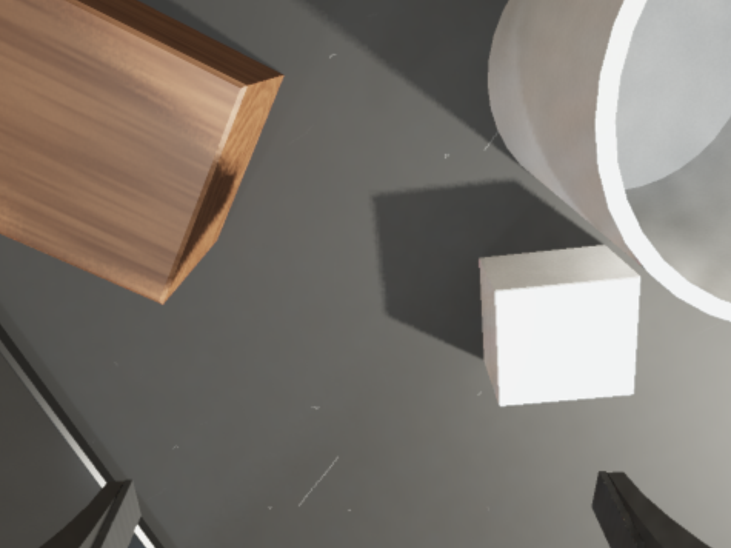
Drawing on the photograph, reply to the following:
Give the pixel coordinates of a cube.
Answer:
(99, 126)

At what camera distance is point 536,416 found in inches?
9.34

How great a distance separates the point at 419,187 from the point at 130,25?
10.1 centimetres

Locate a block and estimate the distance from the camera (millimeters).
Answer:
[559,325], 189 millimeters

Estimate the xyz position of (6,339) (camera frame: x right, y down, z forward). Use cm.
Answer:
(-13.3, 2.4, 22.7)

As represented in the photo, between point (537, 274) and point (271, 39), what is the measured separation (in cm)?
11.0

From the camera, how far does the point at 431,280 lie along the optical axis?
8.63 inches

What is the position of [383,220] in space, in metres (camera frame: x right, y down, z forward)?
(0.006, -0.018, 0.212)

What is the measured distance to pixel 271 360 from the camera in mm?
232

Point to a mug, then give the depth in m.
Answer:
(696,113), 0.194 m

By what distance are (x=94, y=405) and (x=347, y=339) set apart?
104mm

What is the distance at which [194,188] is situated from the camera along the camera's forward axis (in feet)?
0.489

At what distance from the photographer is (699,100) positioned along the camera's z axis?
7.60 inches

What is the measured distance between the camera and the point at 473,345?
0.227 m

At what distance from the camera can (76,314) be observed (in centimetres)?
22.7

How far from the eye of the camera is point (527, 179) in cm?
20.6
